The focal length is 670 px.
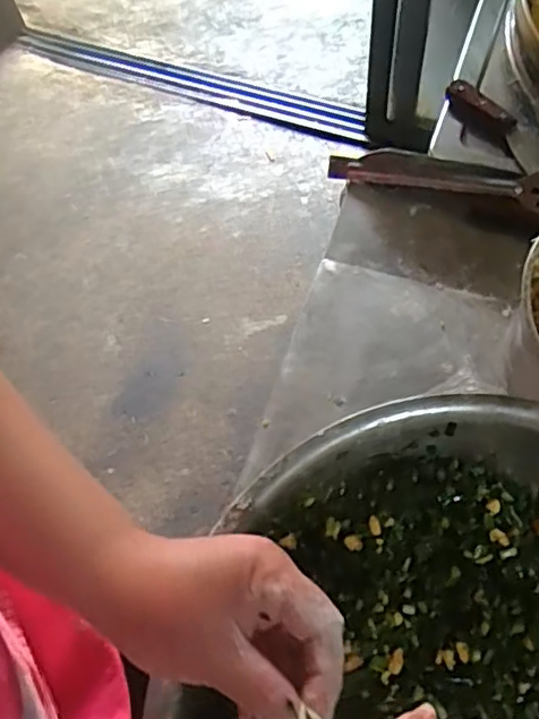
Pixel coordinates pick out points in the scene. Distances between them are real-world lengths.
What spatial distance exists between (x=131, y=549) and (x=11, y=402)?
3.92 inches

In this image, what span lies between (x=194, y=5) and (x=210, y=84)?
0.267m

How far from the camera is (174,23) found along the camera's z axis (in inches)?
72.69

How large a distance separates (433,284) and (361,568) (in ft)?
0.920

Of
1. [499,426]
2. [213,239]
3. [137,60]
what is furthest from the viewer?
[137,60]

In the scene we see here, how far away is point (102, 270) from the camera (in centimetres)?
152.9

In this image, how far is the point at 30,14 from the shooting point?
1830 millimetres

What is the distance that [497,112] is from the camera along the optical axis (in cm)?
77.5

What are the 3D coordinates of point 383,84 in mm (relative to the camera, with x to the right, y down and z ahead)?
(268, -649, 1515)

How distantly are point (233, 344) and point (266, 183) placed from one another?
44.6 cm

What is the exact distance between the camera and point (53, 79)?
1792 millimetres

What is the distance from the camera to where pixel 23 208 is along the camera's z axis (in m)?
1.612

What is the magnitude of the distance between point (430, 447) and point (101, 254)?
1.222 m

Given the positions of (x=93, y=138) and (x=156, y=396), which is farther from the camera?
(x=93, y=138)

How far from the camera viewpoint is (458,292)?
0.612 m

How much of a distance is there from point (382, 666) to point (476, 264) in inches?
14.14

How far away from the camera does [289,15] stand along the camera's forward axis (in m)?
1.936

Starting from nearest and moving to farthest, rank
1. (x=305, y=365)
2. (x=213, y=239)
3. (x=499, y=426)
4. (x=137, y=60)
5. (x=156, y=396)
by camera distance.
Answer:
(x=499, y=426)
(x=305, y=365)
(x=156, y=396)
(x=213, y=239)
(x=137, y=60)

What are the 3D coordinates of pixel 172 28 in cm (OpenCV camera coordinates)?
(-27.5, -94.9, 185.4)

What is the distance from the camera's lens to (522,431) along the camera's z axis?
0.449 metres

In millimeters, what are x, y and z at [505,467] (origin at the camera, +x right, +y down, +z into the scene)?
(171, 76, 483)

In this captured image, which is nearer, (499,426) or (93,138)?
(499,426)
